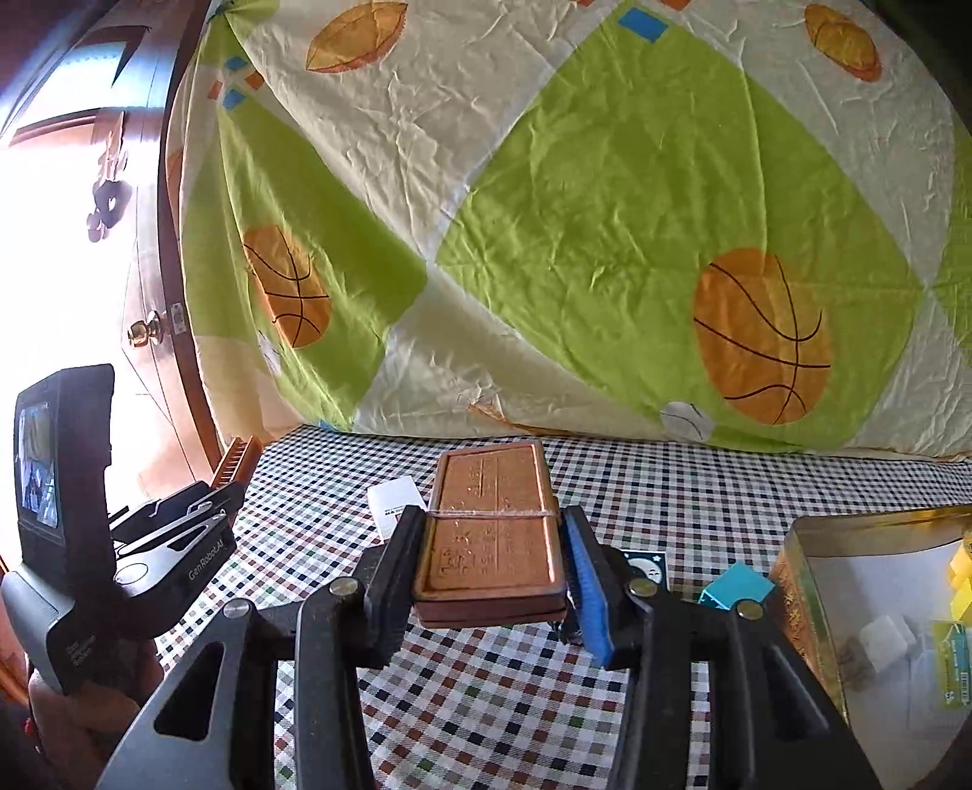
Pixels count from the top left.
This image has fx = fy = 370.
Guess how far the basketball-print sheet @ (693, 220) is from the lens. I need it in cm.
24.4cm
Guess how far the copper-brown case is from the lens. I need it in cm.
9.7cm
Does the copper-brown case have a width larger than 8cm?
No
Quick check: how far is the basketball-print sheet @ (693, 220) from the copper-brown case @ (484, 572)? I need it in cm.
30.4cm
